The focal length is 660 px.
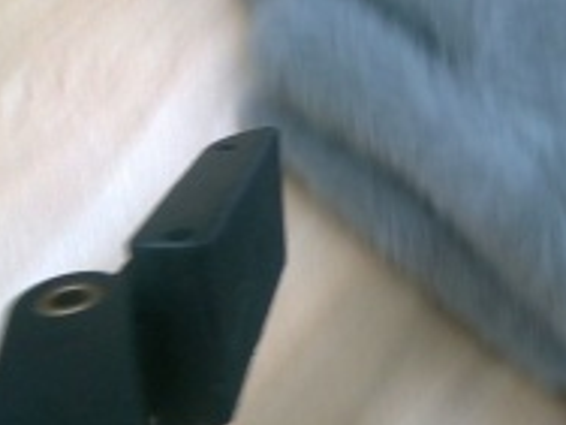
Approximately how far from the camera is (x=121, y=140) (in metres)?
0.183

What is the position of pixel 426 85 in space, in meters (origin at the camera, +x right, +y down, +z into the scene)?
(0.037, -0.033, 0.164)

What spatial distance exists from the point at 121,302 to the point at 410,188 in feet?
0.343

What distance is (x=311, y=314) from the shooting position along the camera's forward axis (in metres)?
0.165

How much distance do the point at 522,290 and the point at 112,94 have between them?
0.395 ft

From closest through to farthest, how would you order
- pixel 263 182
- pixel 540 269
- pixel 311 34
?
pixel 263 182, pixel 540 269, pixel 311 34

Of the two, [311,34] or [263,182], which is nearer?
[263,182]

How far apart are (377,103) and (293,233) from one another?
4.0 centimetres

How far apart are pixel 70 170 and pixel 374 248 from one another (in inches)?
3.14

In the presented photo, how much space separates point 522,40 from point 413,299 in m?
0.072

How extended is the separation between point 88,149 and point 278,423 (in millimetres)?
85

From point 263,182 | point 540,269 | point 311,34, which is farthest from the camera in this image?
point 311,34

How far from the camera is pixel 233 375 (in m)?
0.084

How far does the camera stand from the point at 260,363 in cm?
16.1

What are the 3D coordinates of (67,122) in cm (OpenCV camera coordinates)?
(-5.5, -2.4, 18.4)

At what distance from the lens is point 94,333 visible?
0.235ft

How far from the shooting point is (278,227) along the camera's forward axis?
0.105 metres

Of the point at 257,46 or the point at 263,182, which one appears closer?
the point at 263,182

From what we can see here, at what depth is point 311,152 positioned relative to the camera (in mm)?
178

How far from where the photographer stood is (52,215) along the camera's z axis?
17.4 centimetres

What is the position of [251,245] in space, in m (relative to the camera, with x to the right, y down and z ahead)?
(-0.004, 0.004, 0.091)

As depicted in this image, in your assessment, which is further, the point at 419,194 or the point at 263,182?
the point at 419,194

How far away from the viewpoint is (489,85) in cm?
16.1
